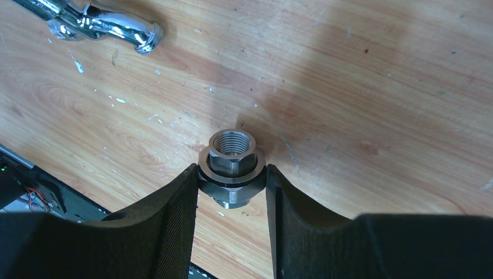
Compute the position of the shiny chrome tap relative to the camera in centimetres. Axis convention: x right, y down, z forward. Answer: -7.9, -6.0, 12.7
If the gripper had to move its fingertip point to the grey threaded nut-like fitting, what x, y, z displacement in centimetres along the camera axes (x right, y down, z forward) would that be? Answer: 0.0, -0.8, -2.2
